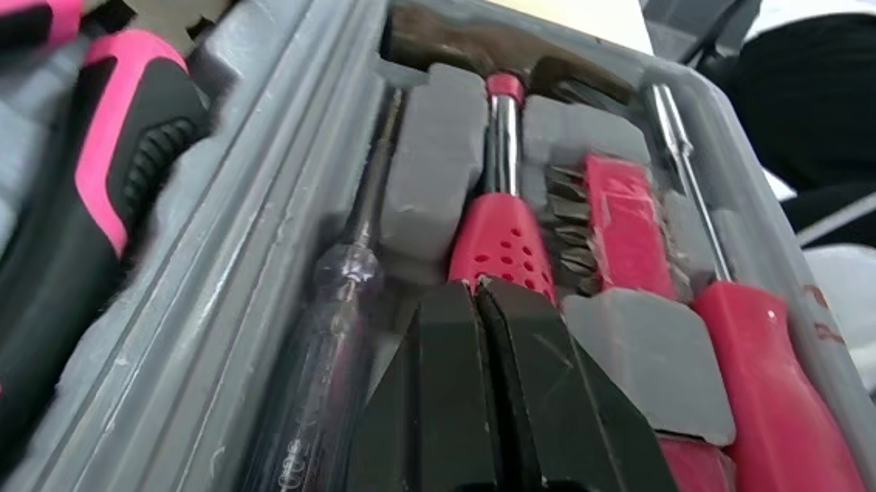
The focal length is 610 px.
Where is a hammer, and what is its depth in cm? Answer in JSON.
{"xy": [420, 41], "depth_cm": 17.3}
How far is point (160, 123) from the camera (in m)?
0.109
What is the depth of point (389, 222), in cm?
12.5
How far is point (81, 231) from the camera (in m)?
0.091
